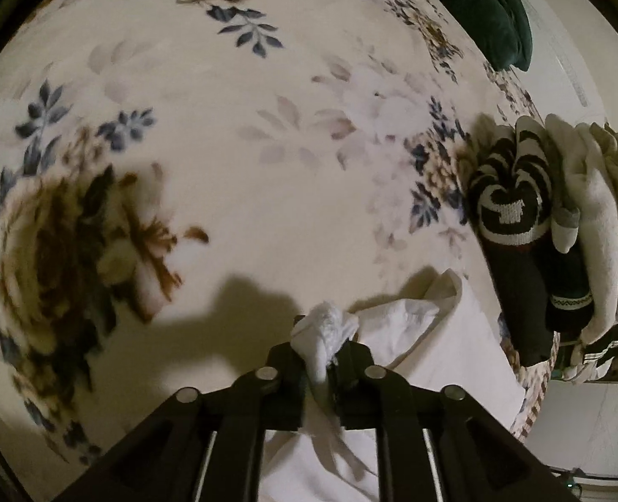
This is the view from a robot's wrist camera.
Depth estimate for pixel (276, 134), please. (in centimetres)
16.2

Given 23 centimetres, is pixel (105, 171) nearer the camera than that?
yes

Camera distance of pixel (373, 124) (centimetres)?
19.9

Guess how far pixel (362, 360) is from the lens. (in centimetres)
8.3

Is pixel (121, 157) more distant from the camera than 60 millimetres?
yes

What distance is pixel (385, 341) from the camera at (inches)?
6.1

